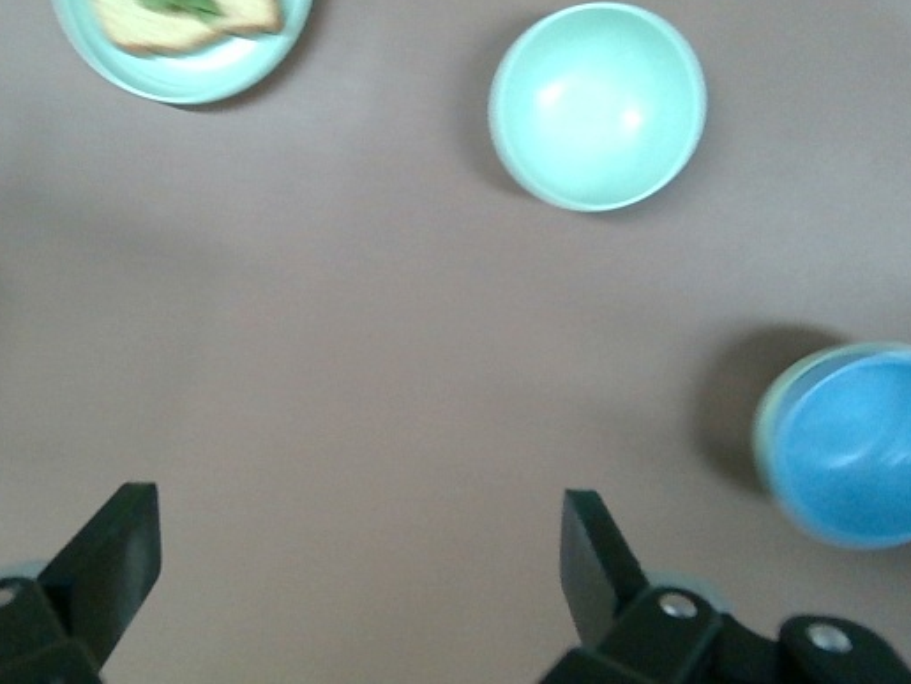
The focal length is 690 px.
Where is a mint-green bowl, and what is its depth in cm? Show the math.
Location: (597, 103)
Edge pixels: (488, 106), (707, 106)
Size in pixels = 707 - 488 = 219 px
Real size ≈ 14.2 cm
Distance from the camera = focal length × real size / size in pixels = 690 × 14.2 / 219 = 44.7 cm
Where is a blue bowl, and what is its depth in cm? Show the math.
Location: (873, 448)
Edge pixels: (858, 343), (858, 548)
Size in pixels = 548 - 343 = 205 px
Real size ≈ 13.6 cm
Distance from the camera = focal length × real size / size in pixels = 690 × 13.6 / 205 = 45.8 cm
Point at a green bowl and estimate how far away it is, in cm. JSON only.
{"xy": [763, 433], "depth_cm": 47.1}
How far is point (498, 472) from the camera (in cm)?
54.2
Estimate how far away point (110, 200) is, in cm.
55.5
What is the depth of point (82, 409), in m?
0.578
